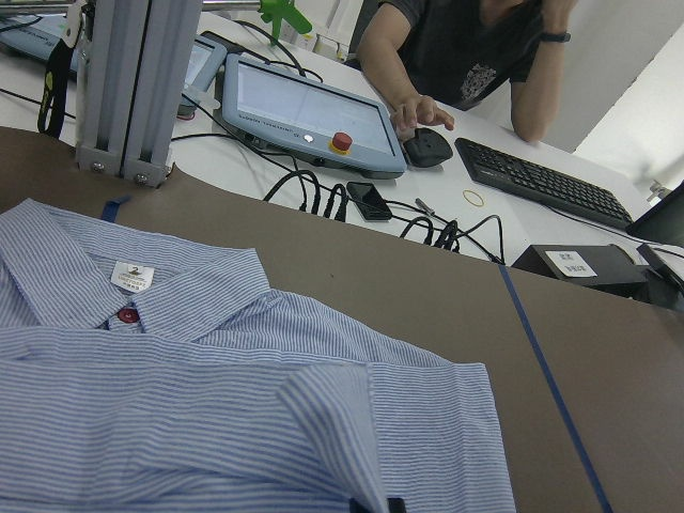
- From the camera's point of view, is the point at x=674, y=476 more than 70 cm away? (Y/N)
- N
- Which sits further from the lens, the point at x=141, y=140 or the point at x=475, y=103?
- the point at x=475, y=103
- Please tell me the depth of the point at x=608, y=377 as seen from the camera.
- 50.2 cm
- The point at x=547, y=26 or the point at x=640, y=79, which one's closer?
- the point at x=547, y=26
